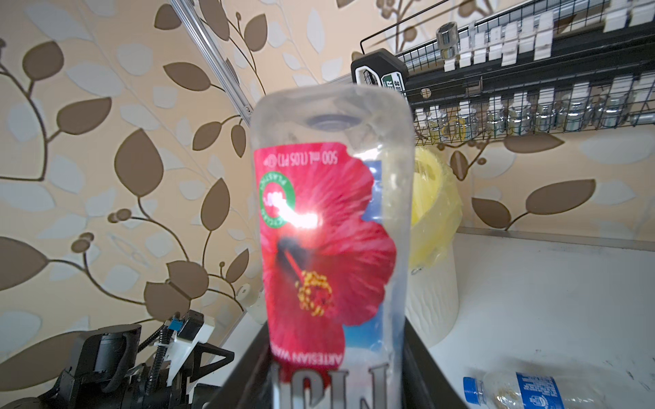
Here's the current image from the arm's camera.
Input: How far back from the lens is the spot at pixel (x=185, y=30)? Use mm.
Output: Around 640 millimetres.
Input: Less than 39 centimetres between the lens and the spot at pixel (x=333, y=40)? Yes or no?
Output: No
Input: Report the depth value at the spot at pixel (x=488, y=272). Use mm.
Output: 491 millimetres or so.
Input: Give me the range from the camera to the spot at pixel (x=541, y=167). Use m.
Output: Approximately 0.441 metres.
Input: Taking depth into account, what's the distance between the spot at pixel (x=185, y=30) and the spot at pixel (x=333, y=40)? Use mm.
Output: approx 460 millimetres
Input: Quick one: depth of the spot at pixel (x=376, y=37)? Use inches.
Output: About 17.5 inches from the camera.
